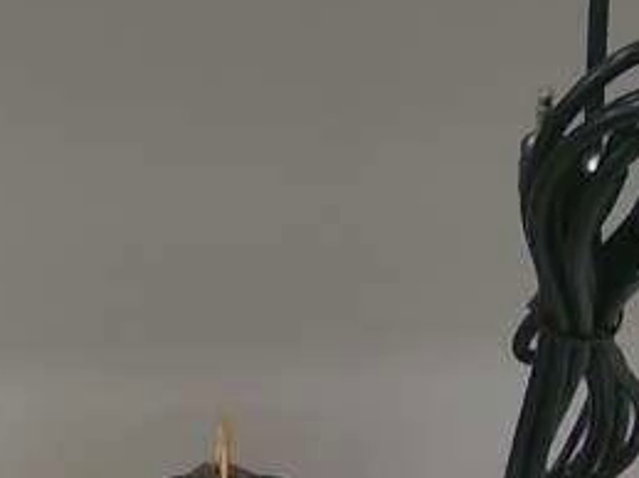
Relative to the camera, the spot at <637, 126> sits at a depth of 18.5 cm.
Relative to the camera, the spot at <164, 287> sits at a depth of 45.4 cm.
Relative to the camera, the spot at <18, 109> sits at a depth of 42.6 cm.
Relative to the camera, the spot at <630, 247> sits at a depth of 21.0 cm.
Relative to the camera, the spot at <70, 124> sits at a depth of 43.2 cm.
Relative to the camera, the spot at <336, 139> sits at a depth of 45.7 cm.
